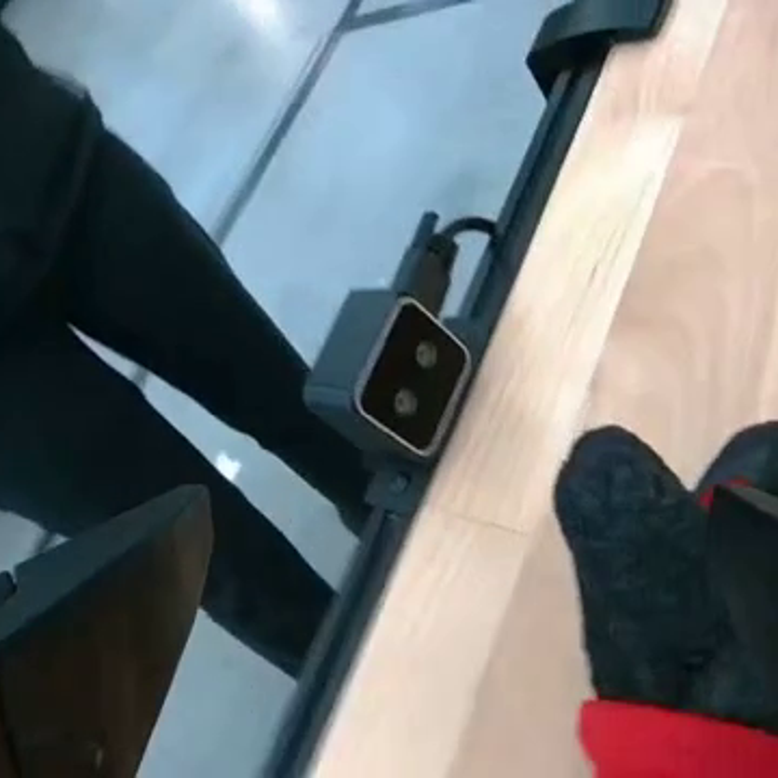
**How far should you strafe to line up with the red cuff? A rough figure will do.**
0.04 meters right

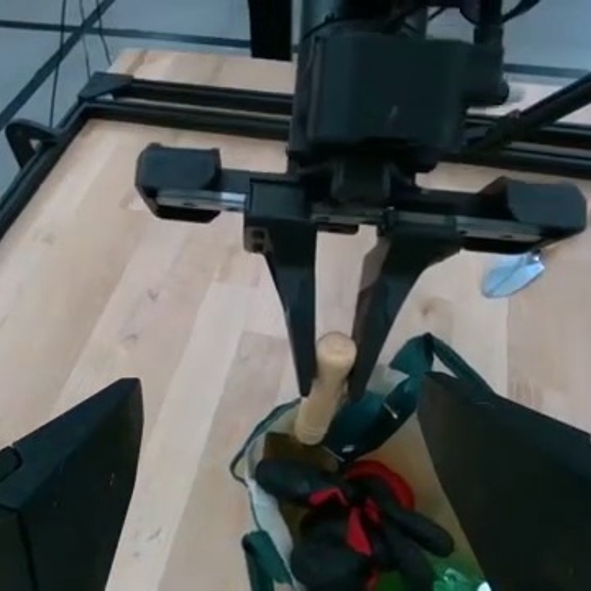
**How far should you strafe to line up with the pale wooden tool handle at 334,350? A rough figure will do.**
0.03 meters right

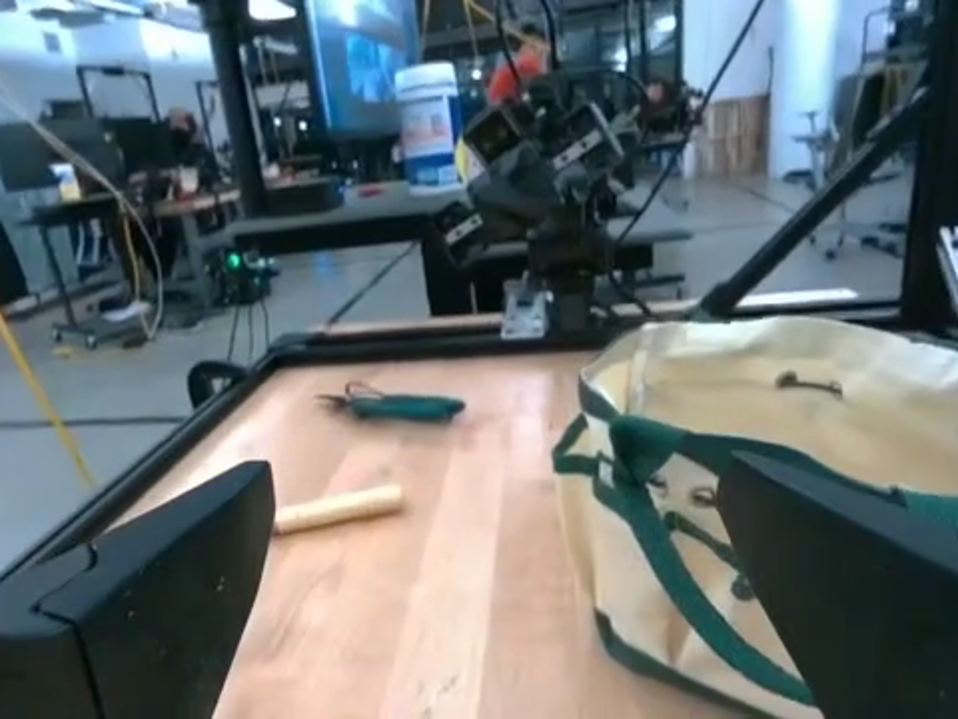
**How far should you strafe to line up with the beige gardening bag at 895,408? A rough figure will do.**
0.19 meters right

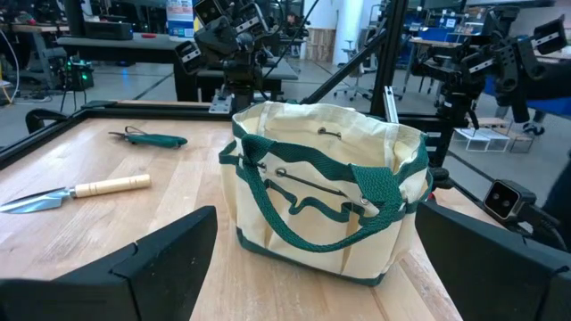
**How far should you strafe to line up with the wooden-handled trowel? A rough figure will do.**
0.32 meters left

